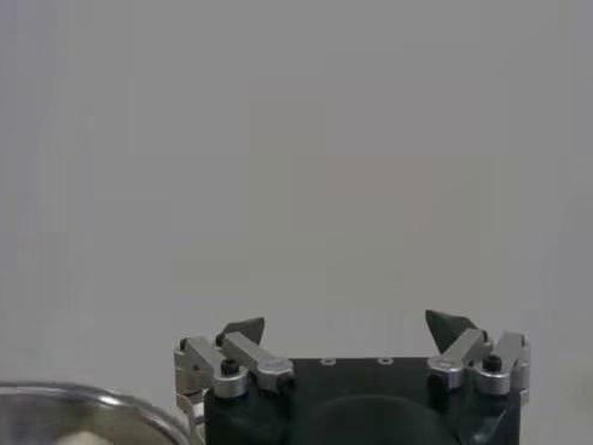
Q: What is the distance between the camera and the surface at (70, 192)?
[a] 107.1 inches [b] 16.5 inches [c] 57.4 inches [d] 30.8 inches
A: [d]
Q: Determine whether the surface at (576, 198) or the surface at (105, 175) is closer to the camera.
[a] the surface at (105, 175) [b] the surface at (576, 198)
A: [b]
Q: Tell me the distance from the camera to the surface at (47, 353).
[a] 17.1 inches [b] 10.1 inches [c] 29.0 inches [d] 5.9 inches
A: [c]
Q: How far is the surface at (346, 283) from where the picture was taken?
[a] 23.0 inches [b] 11.6 inches
A: [a]
Q: For this image, determine the depth of the surface at (583, 294).
[a] 42.7 inches [b] 12.0 inches [c] 28.0 inches [d] 18.3 inches
A: [d]
Q: Tell me the distance from the camera to the surface at (127, 209).
[a] 29.0 inches [b] 60.4 inches
A: [a]
